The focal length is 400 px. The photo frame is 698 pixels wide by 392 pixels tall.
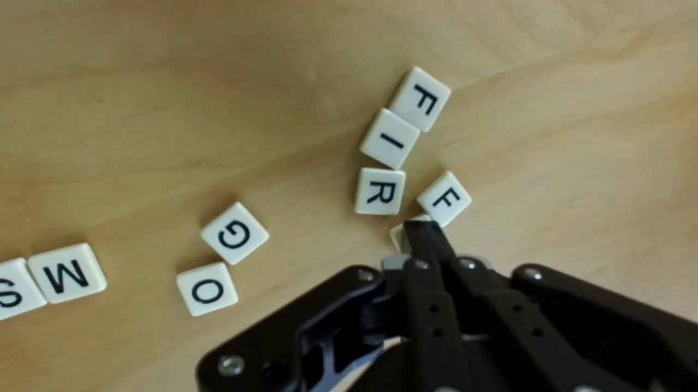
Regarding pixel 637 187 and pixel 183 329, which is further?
pixel 637 187

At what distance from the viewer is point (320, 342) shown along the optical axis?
3.94 inches

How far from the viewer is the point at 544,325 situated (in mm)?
92

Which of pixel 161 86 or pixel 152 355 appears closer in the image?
pixel 161 86

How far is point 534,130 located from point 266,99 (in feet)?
0.38

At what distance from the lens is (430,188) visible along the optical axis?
0.561ft

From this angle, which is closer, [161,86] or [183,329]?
[161,86]

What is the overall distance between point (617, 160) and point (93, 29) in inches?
8.75

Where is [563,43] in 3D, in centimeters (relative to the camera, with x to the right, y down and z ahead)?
(8.7, -6.4, 16.6)

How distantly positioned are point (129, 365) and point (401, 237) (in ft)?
0.40

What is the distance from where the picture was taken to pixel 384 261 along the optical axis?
14.1 cm

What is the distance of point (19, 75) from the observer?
11.9cm

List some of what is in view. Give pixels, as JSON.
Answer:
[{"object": "partly hidden tile", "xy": [398, 237]}]

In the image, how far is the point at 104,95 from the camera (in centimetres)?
12.7

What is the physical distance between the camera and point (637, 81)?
182 millimetres

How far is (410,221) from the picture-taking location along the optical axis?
16.5 cm

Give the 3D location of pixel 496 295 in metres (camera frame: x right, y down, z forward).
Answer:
(0.037, 0.025, 0.103)

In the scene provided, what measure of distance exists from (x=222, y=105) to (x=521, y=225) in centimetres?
14.5
